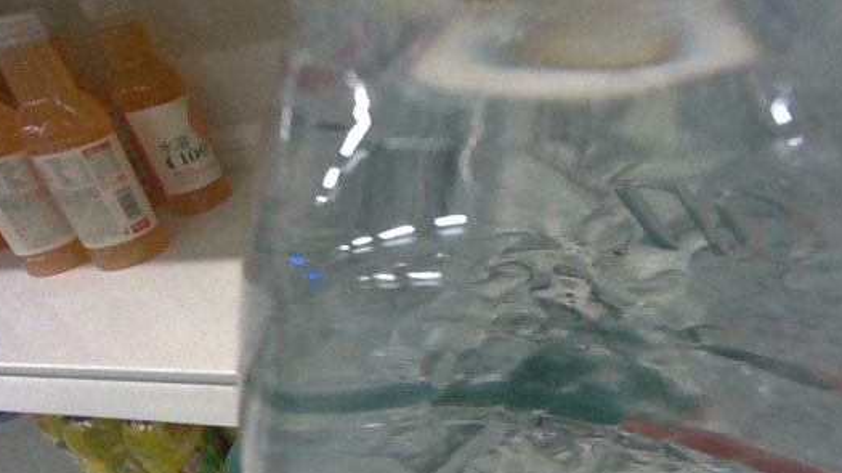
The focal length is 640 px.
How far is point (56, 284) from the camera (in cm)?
54.5
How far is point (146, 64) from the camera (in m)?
0.57
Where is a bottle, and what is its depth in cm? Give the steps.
Pixel: (148, 88)
Opposite edges: (125, 115), (184, 83)
Size in the image = √((184 - 125)² + (115 - 83)²) = 67 px
Actual size ≈ 5.9 cm
Depth = focal length · actual size / size in the image = 640 · 5.9 / 67 = 56.4 cm
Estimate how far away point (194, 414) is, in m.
0.40
